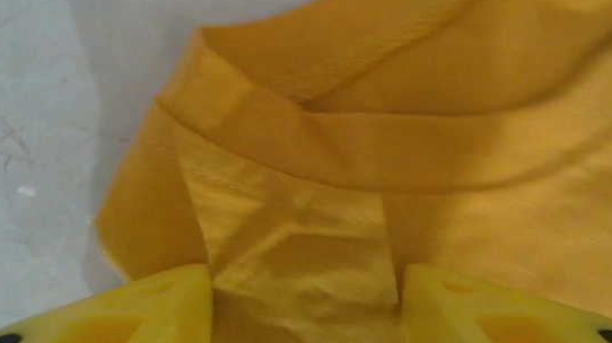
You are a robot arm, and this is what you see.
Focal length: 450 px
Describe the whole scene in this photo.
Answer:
A yellow-orange garment with a visible neckline and stitched seams lies on a pale grey or white surface. Two yellow gripper fingers reach in from the bottom edge, on either side of a fold of the fabric. The surface at the left has a few faint marks on it.
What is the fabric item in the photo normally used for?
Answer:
It looks like a garment, which is normally worn on the body as clothing.
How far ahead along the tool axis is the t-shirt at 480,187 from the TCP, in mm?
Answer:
23 mm.
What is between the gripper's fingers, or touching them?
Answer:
A raised fold of the yellow-orange fabric is between the fingers, and they seem to be touching or very close to it.
